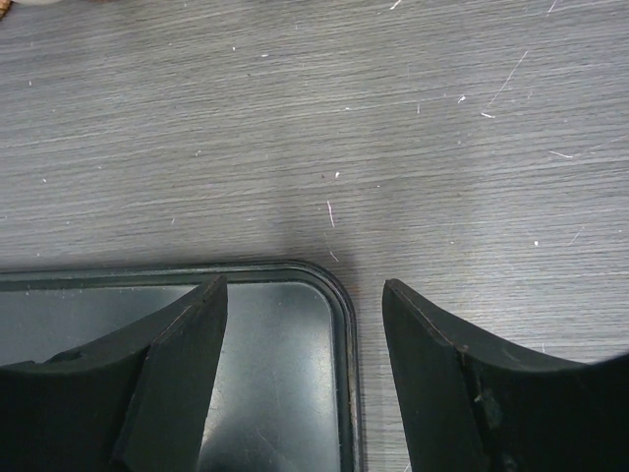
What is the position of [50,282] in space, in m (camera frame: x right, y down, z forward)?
(-0.181, 0.029, 0.267)

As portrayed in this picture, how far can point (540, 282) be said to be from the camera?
22.5 cm

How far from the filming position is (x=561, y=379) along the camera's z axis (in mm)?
44

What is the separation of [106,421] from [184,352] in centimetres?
3.7

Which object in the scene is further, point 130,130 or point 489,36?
point 130,130

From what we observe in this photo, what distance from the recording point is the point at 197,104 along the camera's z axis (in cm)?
25.4

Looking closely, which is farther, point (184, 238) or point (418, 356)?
point (184, 238)

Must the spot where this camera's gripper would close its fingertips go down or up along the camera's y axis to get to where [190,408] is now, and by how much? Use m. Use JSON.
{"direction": "down", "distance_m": 0.028}

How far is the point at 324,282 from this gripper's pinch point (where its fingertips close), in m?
0.08

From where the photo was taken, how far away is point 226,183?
25.2cm

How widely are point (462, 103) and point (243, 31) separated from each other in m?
0.15

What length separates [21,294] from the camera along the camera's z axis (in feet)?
0.90

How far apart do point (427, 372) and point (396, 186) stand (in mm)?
158

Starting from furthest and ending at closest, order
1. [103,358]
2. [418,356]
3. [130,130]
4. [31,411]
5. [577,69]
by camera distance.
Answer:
[130,130], [577,69], [418,356], [103,358], [31,411]

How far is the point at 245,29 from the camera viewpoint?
9.81 inches

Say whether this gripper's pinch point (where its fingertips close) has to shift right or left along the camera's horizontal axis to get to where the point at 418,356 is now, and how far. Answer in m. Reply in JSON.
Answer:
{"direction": "right", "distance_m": 0.031}

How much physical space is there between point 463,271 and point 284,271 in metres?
0.11

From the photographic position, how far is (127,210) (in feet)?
0.86

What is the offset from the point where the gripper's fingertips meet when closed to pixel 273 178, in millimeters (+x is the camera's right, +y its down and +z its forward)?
(-21, -57, 98)

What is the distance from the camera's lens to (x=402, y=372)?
0.390 feet

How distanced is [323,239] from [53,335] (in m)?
0.20

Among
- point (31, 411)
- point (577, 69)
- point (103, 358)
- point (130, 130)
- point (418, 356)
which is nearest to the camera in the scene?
point (31, 411)

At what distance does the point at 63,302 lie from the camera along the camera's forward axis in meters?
0.27

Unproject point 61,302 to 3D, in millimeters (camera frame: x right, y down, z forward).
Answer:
(-174, 44, 269)

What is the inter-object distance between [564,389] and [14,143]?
0.34 meters

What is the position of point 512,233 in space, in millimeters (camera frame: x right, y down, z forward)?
(120, -4, 227)
